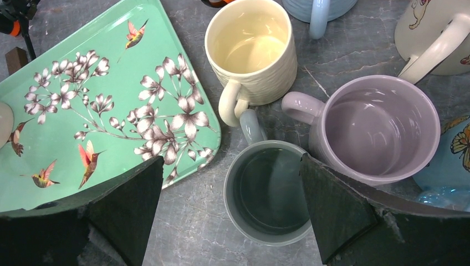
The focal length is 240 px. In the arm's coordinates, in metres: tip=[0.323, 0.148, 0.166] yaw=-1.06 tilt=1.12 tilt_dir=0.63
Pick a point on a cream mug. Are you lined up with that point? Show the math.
Cream mug: at (433, 26)
Spot straight below the gripper: (262, 173)
Error right in the image ≈ 0.170 m
Error up in the image ≈ 0.127 m
Image right, in the arm's axes = (cos(yaw), sin(yaw)) = (cos(-1.06), sin(-1.06)) = (0.489, -0.872)
Image up, in the arm's axes = (-sin(yaw), cos(yaw)) = (0.872, 0.489)
Move = error right * image right + error up * image up = 0.170 * (0.489, -0.872) + 0.127 * (0.872, 0.489) = (0.194, -0.086) m
New position = tip + move = (0.323, 0.148) + (0.194, -0.086) = (0.517, 0.062) m
Distance to move = sqrt(0.194^2 + (-0.086)^2) = 0.212 m
Lined up (within 0.02 m)? 0.212 >= 0.02, so no
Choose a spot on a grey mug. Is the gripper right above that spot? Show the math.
Grey mug: at (263, 188)
Spot straight below the gripper: (262, 173)
Error right in the image ≈ 0.001 m
Error up in the image ≈ -0.017 m
Image right, in the arm's axes = (cos(yaw), sin(yaw)) = (cos(-1.06), sin(-1.06)) = (0.489, -0.872)
Image up, in the arm's axes = (-sin(yaw), cos(yaw)) = (0.872, 0.489)
Move = error right * image right + error up * image up = 0.001 * (0.489, -0.872) + (-0.017) * (0.872, 0.489) = (-0.014, -0.009) m
New position = tip + move = (0.323, 0.148) + (-0.014, -0.009) = (0.309, 0.139) m
Distance to move = sqrt((-0.014)^2 + (-0.009)^2) = 0.017 m
Lined up (within 0.02 m)? 0.017 < 0.02, so yes
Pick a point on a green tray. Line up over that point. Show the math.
Green tray: at (128, 105)
Spot straight below the gripper: (262, 173)
Error right in the image ≈ -0.198 m
Error up in the image ≈ 0.104 m
Image right, in the arm's axes = (cos(yaw), sin(yaw)) = (cos(-1.06), sin(-1.06)) = (0.489, -0.872)
Image up, in the arm's axes = (-sin(yaw), cos(yaw)) = (0.872, 0.489)
Move = error right * image right + error up * image up = -0.198 * (0.489, -0.872) + 0.104 * (0.872, 0.489) = (-0.006, 0.224) m
New position = tip + move = (0.323, 0.148) + (-0.006, 0.224) = (0.317, 0.372) m
Distance to move = sqrt((-0.006)^2 + 0.224^2) = 0.224 m
Lined up before the move (within 0.02 m)? 0.224 >= 0.02, so no
